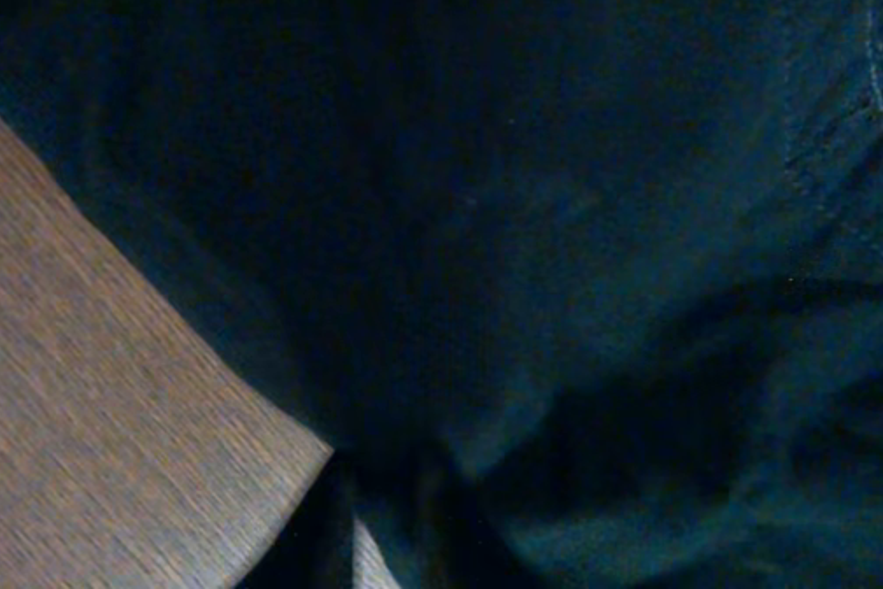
Question: Checking: how far is the dark cloth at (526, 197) from my camera right now?
A. 8.1cm B. 14.0cm
Answer: B

Question: How far do I shift left or right to line up with the dark cloth?
A. 3.3cm left B. 3.3cm right
Answer: B

